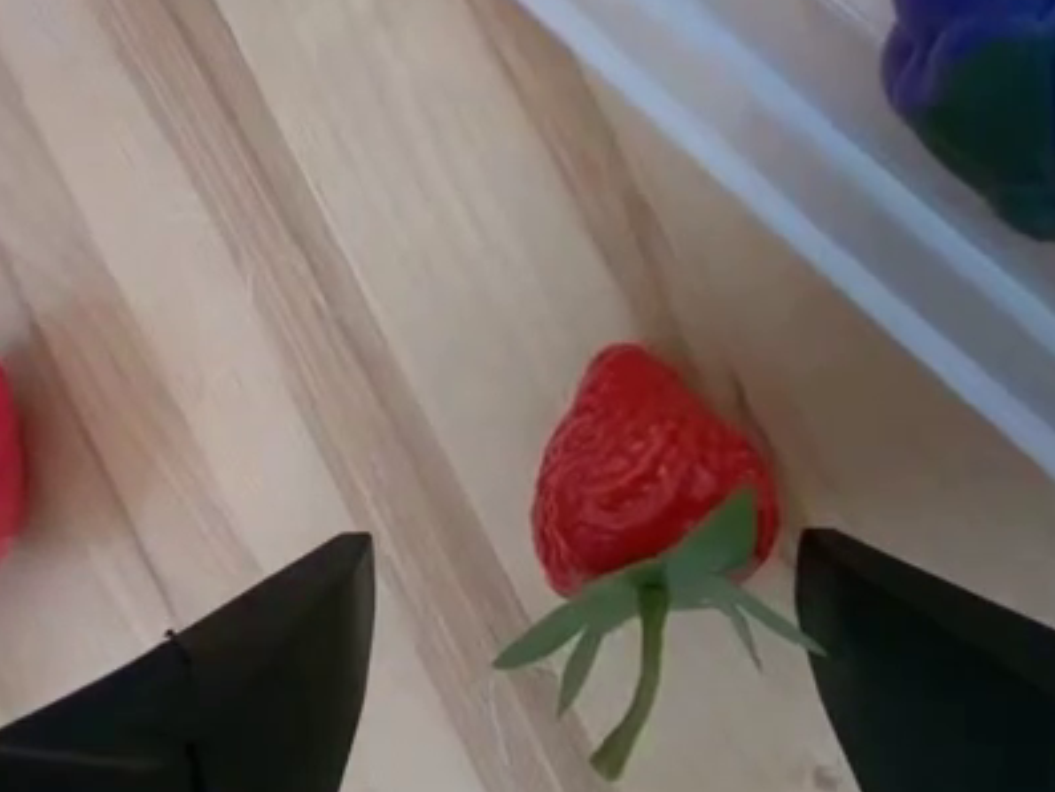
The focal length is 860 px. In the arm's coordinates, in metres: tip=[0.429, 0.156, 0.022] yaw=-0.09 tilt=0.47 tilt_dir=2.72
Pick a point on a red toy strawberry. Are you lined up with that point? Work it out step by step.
Red toy strawberry: at (652, 498)
Spot straight below the gripper: (584, 565)
Offset right in the picture ≈ 0.009 m
Offset up in the picture ≈ 0.011 m
Picture right, in the arm's axes = (cos(yaw), sin(yaw)) = (cos(-0.09), sin(-0.09)) = (0.996, -0.090)
Picture up, in the arm's axes = (-sin(yaw), cos(yaw)) = (0.090, 0.996)
Move = offset right × picture right + offset up × picture up = 0.009 × (0.996, -0.090) + 0.011 × (0.090, 0.996) = (0.010, 0.010) m
Goal = tip + move = (0.429, 0.156) + (0.010, 0.010) = (0.439, 0.166) m
Length of the move = √(0.010² + 0.010²) = 0.014 m
Lined up (within 0.02 m)? 0.014 < 0.02, so yes
